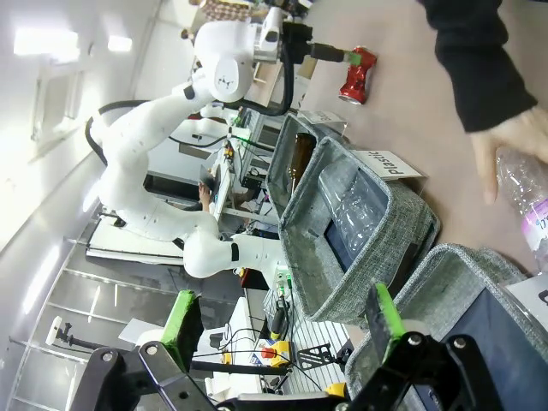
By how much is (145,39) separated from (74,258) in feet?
11.75

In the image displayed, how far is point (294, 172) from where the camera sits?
2.634 feet

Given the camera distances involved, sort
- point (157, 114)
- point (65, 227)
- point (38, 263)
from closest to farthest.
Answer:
1. point (157, 114)
2. point (38, 263)
3. point (65, 227)

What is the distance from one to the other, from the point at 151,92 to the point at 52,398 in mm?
4825

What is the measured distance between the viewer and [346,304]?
39.4 cm

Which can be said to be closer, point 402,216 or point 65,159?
point 402,216

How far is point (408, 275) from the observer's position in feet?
1.27

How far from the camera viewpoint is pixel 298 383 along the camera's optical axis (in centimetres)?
87.1

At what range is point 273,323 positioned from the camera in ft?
3.47

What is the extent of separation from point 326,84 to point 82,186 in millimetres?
3805

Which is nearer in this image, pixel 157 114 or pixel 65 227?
pixel 157 114

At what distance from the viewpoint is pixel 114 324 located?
113.13 inches

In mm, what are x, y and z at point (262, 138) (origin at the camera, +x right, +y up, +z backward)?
(-92, 566, -2357)

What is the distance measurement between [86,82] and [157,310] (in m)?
2.76

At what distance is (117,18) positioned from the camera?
311.4 centimetres

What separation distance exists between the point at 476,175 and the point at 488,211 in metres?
0.05

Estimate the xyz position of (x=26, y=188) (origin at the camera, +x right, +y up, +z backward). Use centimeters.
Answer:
(-228.6, 21.1, -222.5)

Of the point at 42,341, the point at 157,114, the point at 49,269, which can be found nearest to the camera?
the point at 157,114

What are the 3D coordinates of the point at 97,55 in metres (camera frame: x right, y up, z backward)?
(-2.110, 1.863, -2.954)

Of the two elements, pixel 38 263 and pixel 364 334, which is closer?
pixel 364 334

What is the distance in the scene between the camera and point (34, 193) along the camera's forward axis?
2377 mm

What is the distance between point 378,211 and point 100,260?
12.317ft

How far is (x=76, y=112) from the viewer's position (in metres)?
2.89
